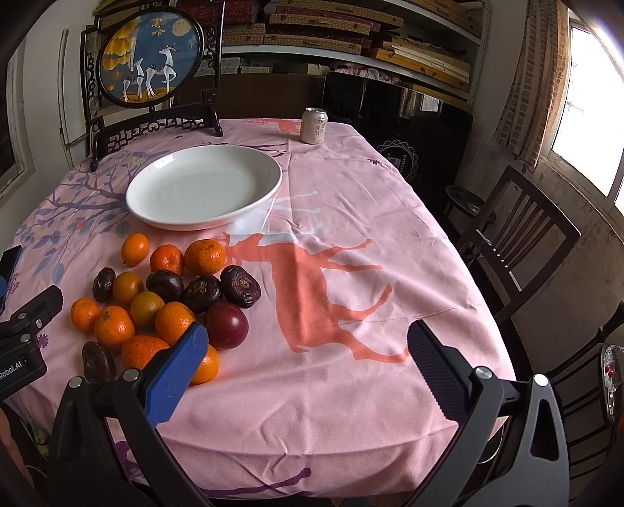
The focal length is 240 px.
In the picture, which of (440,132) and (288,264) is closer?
(288,264)

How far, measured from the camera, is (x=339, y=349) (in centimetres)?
19.8

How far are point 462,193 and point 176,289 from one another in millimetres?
1521

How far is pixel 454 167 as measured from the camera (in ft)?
4.18

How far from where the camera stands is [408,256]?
297mm

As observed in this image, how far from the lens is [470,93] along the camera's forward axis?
1051 mm

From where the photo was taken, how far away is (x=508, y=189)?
1.00 metres

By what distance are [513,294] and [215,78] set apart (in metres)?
1.07

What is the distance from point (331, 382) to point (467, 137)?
5.309 feet

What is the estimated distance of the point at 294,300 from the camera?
0.775 ft

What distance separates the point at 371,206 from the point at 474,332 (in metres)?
0.24

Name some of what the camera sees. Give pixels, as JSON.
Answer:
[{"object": "wide white shallow ceramic plate", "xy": [249, 202]}]

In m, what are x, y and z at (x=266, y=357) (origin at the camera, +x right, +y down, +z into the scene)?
(-0.036, 0.087, 0.190)

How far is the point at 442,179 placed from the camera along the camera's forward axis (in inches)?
52.35

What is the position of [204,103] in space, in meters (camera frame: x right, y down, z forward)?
(-0.294, -0.426, 0.533)

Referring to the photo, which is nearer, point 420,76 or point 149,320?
point 149,320

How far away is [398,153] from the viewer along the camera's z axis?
48.96 inches

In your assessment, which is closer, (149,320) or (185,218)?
(149,320)
